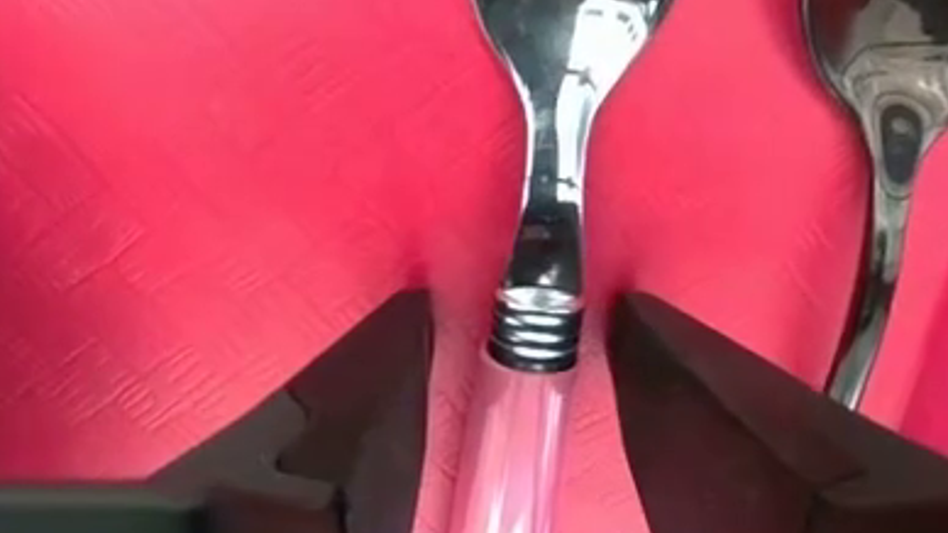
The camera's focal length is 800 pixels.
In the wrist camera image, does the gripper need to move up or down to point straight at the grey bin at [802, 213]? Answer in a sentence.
I don't see any grey bin in this image.
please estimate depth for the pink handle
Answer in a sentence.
I'd estimate 3.9 inches.
